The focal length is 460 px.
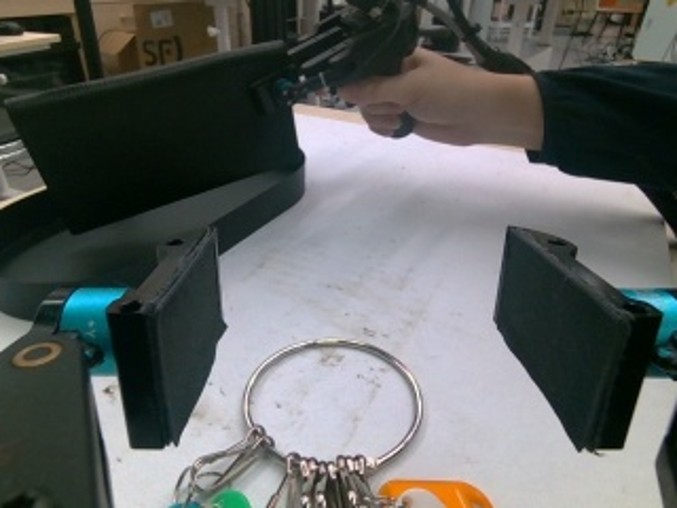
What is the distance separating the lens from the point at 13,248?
0.338m

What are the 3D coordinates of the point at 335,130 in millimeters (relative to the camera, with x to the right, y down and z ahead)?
(-5, -165, 611)

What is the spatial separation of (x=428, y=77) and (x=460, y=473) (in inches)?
11.34

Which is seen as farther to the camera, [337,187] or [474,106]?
[337,187]

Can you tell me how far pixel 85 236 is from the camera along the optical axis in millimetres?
365

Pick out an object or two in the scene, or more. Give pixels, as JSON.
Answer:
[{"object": "key ring", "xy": [333, 403]}]

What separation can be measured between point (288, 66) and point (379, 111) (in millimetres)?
86

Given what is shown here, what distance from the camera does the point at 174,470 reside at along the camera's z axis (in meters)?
0.197

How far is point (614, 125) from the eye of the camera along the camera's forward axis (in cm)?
37.3

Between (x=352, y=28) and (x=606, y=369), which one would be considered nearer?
(x=606, y=369)

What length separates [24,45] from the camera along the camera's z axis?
1.302m

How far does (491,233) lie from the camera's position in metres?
0.382

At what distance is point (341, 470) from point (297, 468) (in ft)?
0.064

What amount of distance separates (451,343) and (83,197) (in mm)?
273

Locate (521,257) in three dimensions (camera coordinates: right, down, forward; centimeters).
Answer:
(3.9, 0.1, 10.0)

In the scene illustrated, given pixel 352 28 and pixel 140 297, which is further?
pixel 352 28

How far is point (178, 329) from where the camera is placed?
0.080m

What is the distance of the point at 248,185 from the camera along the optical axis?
0.456m
